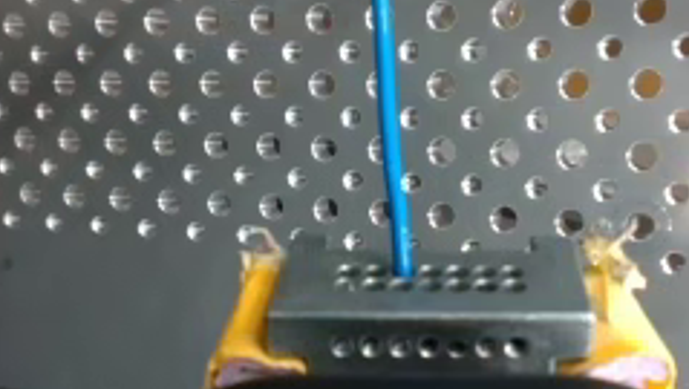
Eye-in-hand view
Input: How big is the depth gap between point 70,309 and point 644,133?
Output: 9.8 centimeters
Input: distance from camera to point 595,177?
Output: 24.8 centimeters
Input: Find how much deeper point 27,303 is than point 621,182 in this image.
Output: 10.2 centimeters
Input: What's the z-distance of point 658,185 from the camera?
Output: 24.0 centimeters
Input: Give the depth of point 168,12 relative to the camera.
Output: 30.2 centimeters
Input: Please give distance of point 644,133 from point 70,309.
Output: 22.0 centimeters
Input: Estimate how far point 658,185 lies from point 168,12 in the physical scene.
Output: 17.0 centimeters
